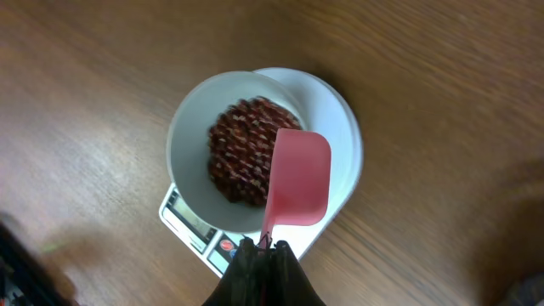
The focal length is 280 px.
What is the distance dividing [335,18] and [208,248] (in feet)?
0.87

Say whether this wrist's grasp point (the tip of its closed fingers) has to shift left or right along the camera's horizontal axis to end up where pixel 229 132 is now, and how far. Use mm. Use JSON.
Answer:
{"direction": "left", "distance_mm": 35}

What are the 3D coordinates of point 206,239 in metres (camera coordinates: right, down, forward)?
(-0.068, 0.092, 0.294)

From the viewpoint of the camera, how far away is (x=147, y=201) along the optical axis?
0.34 meters

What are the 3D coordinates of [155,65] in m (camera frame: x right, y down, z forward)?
(-0.138, -0.106, 0.334)

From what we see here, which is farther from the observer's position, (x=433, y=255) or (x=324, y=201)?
(x=433, y=255)

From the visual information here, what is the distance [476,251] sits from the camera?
0.23 meters

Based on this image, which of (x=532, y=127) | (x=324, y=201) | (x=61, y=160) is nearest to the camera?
(x=324, y=201)

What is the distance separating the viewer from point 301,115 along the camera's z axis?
0.22m

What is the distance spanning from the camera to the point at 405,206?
24.5 cm

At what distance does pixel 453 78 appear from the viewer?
0.759 ft

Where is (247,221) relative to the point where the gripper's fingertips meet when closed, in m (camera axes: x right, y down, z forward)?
(-0.017, 0.020, 0.126)

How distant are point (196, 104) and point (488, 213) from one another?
25.5 cm

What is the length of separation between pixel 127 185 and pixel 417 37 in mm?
362

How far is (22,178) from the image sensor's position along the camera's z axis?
423 mm

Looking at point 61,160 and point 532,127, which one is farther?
point 61,160

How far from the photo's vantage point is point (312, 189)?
4.57 inches

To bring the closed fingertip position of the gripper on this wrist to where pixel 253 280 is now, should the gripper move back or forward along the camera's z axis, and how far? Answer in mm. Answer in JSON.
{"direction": "back", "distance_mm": 29}

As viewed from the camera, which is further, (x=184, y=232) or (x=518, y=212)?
(x=184, y=232)

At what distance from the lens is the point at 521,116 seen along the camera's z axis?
0.22 meters

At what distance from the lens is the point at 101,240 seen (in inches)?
14.55

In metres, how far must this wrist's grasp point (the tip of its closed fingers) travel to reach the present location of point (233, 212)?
0.14

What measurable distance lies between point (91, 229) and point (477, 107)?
46.5 centimetres

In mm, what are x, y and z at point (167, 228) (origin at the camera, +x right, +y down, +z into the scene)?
(-123, 91, 332)

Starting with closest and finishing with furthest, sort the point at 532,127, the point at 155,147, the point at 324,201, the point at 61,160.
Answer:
the point at 324,201 < the point at 532,127 < the point at 155,147 < the point at 61,160

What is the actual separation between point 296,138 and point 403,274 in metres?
0.20
